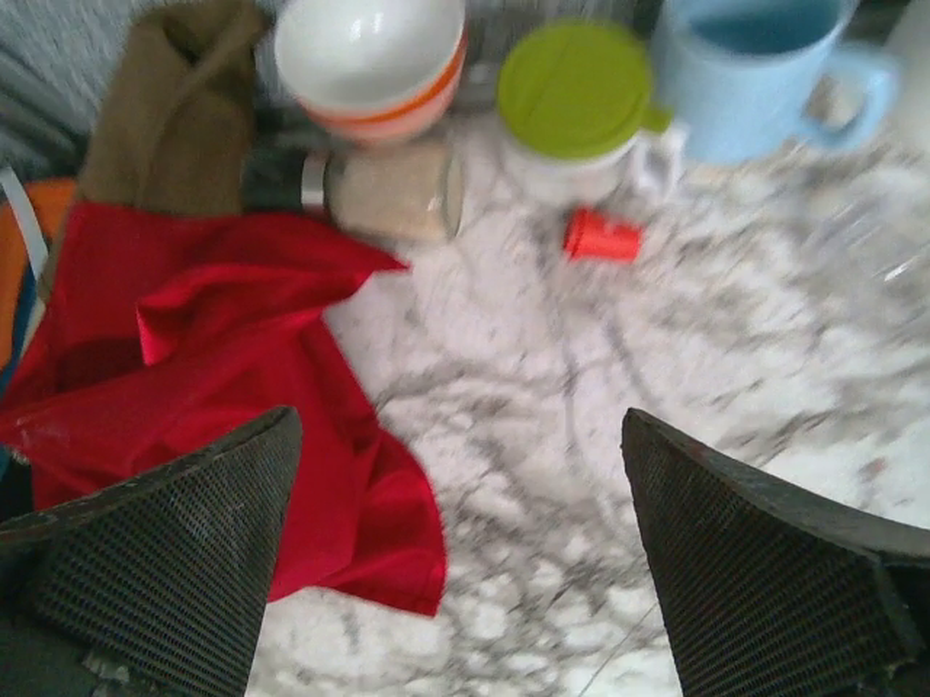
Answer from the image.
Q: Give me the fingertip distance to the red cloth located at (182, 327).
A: Approximately 22.8 centimetres.
